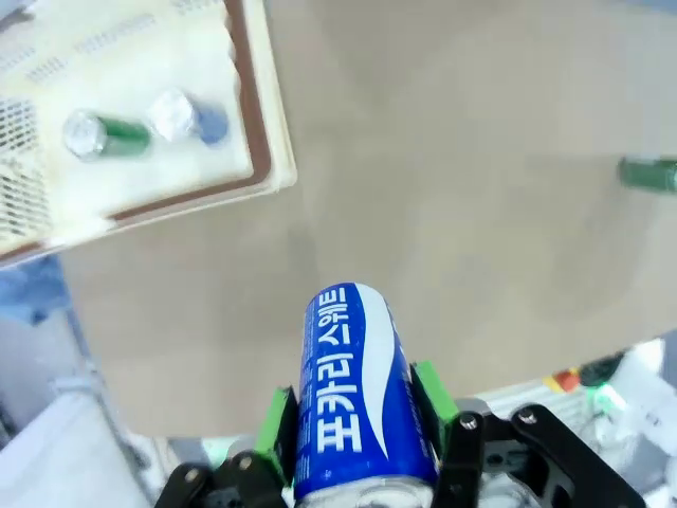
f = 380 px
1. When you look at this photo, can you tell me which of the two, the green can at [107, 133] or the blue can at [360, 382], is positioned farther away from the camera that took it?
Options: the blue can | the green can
the green can
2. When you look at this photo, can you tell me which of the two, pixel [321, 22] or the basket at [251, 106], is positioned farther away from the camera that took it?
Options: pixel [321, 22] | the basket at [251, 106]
pixel [321, 22]
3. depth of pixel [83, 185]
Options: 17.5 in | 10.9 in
17.5 in
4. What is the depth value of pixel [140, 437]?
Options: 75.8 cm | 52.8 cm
52.8 cm
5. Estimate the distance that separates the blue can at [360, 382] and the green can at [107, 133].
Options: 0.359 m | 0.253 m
0.359 m
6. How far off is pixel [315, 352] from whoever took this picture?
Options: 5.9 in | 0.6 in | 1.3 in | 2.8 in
5.9 in
